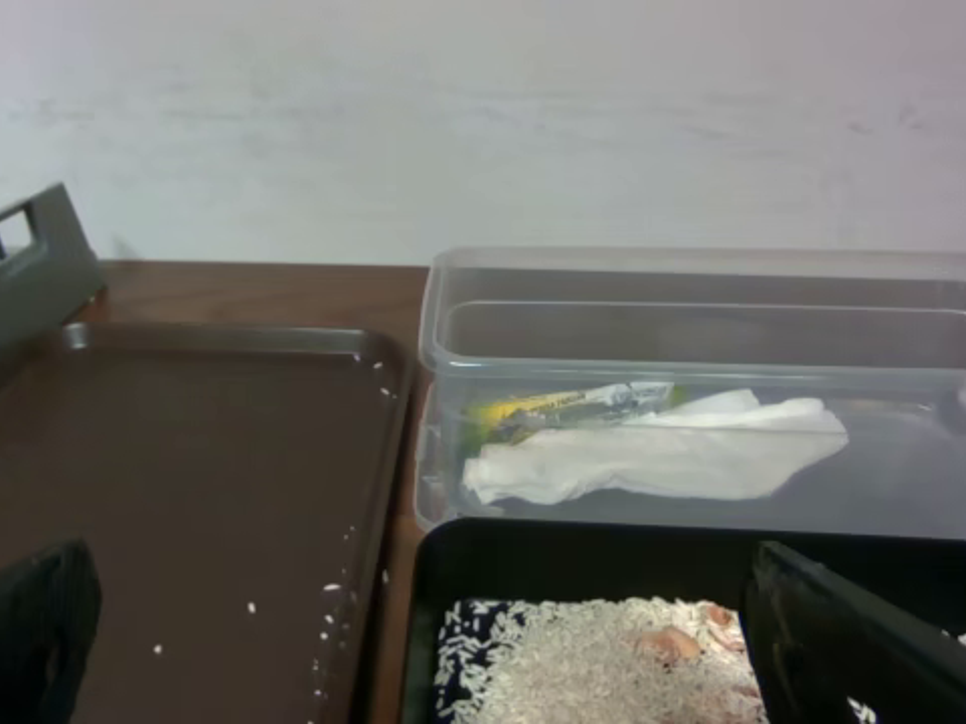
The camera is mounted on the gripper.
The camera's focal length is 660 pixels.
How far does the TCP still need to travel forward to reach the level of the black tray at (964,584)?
0.134 metres.
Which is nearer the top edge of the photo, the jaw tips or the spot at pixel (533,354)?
The spot at pixel (533,354).
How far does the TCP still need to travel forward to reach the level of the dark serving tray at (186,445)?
0.262 metres.
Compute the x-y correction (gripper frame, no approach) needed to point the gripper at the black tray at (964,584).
Right by 0.228 metres / down by 0.124 metres.
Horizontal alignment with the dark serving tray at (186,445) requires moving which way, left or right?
Left.
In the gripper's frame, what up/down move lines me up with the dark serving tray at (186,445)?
Down by 0.138 metres.
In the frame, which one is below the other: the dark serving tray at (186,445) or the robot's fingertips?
The robot's fingertips.
